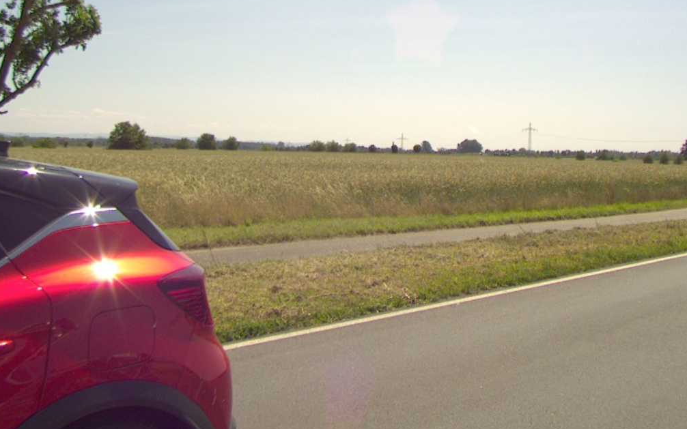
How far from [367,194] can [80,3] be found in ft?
32.8

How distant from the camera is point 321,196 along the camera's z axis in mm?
18838

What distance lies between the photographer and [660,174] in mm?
32416

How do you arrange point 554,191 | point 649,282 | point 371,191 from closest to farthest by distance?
point 649,282 < point 371,191 < point 554,191

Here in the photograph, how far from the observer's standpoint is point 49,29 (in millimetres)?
12679

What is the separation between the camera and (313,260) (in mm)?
10983

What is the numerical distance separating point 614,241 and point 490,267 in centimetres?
487

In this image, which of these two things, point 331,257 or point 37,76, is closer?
point 331,257

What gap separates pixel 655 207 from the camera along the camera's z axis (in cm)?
2638

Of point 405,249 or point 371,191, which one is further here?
point 371,191

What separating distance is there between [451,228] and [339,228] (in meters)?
3.58

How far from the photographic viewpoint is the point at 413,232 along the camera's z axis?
16.9 m

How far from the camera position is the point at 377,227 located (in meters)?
16.7

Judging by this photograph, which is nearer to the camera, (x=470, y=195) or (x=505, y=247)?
(x=505, y=247)

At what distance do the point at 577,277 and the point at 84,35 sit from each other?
403 inches

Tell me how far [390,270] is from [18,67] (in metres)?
8.16

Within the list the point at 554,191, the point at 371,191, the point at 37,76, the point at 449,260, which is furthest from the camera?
the point at 554,191

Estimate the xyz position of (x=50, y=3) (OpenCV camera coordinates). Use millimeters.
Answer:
(-5511, -3807, 12400)

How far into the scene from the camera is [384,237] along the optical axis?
15708mm

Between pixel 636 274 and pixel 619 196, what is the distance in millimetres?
20198

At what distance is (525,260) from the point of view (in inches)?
422

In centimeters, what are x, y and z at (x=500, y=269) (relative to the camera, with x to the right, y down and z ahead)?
(227, 76, 992)

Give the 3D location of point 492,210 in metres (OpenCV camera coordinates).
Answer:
(4.85, -0.14, 22.15)
